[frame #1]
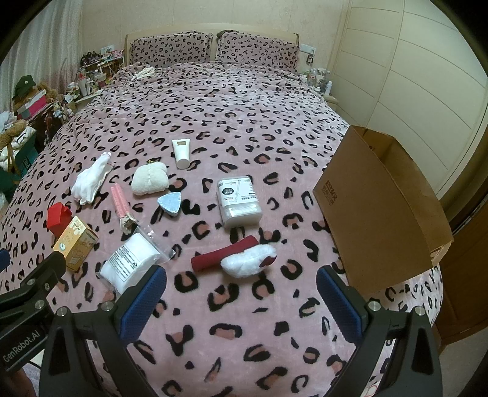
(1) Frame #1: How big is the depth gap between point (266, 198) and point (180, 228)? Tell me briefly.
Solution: The gap is 5.1 centimeters.
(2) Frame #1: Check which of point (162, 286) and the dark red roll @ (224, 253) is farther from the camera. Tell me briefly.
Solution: The dark red roll @ (224, 253) is deeper.
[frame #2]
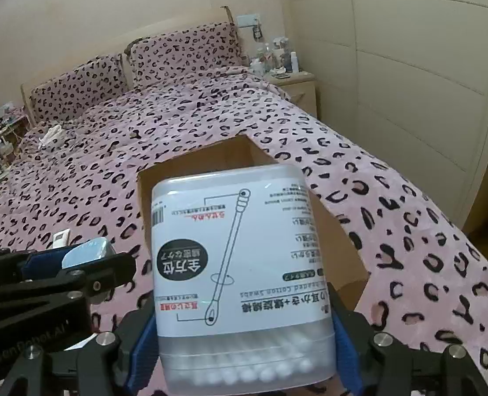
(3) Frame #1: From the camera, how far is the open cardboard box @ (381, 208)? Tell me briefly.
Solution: 19.4 centimeters from the camera.
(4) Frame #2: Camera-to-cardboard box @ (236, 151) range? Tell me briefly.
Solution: About 33.5 centimeters.
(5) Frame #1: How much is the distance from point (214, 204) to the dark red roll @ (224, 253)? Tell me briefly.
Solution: Somewhere around 10.7 centimeters.
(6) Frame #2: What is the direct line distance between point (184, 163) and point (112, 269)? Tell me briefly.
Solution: roughly 20.4 centimeters
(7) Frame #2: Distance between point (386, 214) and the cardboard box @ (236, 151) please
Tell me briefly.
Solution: Just about 26.7 centimeters.
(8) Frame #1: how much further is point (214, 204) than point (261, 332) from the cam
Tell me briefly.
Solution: Point (214, 204) is farther by 11.2 centimeters.
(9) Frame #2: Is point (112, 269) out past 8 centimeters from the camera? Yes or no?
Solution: Yes.
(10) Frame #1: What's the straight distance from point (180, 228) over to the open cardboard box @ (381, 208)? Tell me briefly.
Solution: roughly 30.3 centimeters
